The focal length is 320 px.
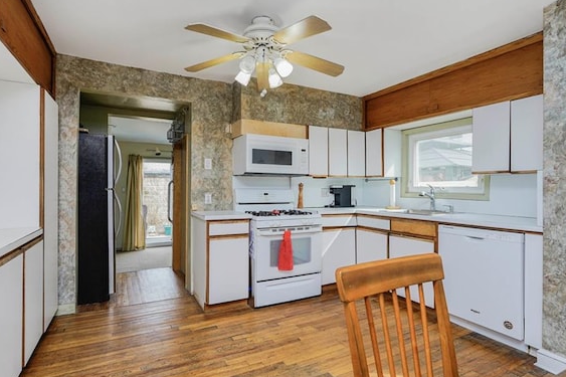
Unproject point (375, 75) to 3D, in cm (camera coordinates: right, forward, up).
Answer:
(98, 347, 120)

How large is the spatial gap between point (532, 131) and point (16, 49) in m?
3.50

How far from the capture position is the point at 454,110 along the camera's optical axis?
125 inches

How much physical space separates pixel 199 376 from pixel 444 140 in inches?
134

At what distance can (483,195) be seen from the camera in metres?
3.27

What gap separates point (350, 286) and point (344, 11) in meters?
1.95

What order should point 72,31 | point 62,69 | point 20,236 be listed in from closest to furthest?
point 20,236 < point 72,31 < point 62,69

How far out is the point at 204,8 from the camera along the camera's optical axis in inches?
81.8

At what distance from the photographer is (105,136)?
126 inches

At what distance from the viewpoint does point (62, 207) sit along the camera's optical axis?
2837mm

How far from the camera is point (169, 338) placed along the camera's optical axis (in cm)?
248

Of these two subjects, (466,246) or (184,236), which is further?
(184,236)

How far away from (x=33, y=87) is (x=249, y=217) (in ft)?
6.60

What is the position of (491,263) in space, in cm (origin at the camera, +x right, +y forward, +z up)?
(156, 251, -57)

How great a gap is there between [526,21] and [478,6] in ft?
1.60

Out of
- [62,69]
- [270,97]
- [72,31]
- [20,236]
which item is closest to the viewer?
[20,236]

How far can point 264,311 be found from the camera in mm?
3055

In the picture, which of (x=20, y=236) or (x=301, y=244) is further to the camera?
(x=301, y=244)

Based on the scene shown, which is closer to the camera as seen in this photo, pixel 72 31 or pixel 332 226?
pixel 72 31

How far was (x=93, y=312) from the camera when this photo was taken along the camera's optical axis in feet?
9.67

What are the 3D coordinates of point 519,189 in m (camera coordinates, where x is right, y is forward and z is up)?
(2.08, 2.96, -0.01)

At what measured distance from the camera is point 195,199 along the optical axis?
344cm

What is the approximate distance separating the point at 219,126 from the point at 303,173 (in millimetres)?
1084
